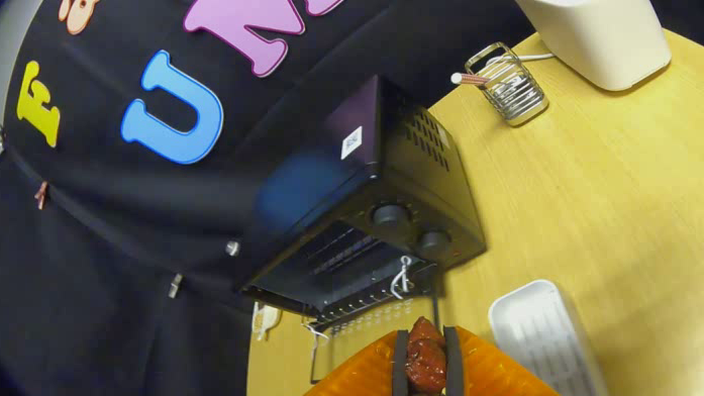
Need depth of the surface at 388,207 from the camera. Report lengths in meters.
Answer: around 0.293 meters
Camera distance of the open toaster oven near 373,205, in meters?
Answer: around 0.294 meters
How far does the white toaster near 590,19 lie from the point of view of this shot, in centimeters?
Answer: around 21.9 centimeters
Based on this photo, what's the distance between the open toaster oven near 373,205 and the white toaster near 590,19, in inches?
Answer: around 12.2 inches
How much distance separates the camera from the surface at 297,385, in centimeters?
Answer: around 51.0 centimeters
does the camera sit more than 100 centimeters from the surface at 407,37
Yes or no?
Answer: no
